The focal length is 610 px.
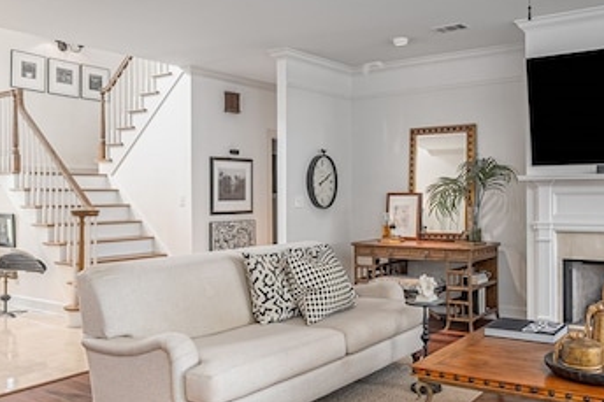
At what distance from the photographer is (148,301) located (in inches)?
130

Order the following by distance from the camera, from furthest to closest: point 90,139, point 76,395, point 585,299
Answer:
point 90,139
point 585,299
point 76,395

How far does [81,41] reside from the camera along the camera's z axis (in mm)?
5411

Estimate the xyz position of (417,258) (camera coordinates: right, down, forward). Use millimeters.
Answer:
(1034, 517, 5395)

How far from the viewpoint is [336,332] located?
11.2 ft

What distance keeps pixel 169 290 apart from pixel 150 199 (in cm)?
401

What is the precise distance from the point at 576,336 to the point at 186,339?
5.58 feet

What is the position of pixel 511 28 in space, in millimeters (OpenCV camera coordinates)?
(1726, -1414, 4855)

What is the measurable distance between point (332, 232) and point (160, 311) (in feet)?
10.5

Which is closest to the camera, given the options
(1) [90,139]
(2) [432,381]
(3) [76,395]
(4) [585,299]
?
(2) [432,381]

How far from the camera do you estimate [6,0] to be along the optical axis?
4331mm

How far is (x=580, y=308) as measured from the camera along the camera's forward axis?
465 centimetres

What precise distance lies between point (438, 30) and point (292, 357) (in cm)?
309

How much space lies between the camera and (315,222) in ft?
20.0

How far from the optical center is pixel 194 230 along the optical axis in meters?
6.62

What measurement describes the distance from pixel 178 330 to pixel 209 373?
0.66m

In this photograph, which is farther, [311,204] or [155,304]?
[311,204]

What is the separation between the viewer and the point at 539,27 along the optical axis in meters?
4.56

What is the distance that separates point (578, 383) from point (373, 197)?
421cm

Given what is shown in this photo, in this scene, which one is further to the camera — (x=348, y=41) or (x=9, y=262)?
(x=9, y=262)

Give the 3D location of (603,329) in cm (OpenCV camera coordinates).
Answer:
(118, 51, 230)

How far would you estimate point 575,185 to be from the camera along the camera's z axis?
4.47 m

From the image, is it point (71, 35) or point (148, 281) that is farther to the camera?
point (71, 35)
